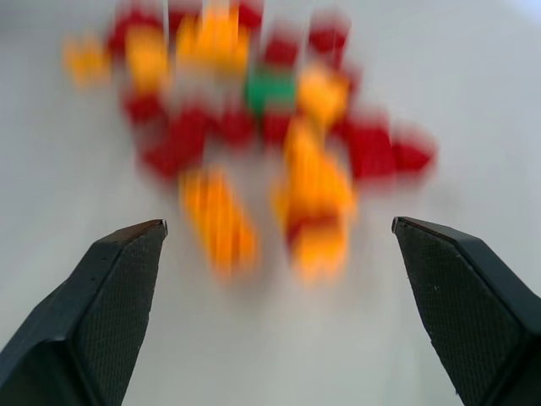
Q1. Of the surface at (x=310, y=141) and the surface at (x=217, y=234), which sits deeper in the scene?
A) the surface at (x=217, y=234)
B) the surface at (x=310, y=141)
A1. B) the surface at (x=310, y=141)

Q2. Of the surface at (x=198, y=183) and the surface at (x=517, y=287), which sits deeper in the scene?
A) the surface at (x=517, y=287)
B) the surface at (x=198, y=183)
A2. B) the surface at (x=198, y=183)

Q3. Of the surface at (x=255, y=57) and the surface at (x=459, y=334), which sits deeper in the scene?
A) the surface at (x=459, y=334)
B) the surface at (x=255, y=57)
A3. B) the surface at (x=255, y=57)

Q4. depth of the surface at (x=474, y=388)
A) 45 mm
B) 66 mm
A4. B) 66 mm

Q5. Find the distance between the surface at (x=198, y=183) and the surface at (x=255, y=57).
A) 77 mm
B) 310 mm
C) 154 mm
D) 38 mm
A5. C) 154 mm

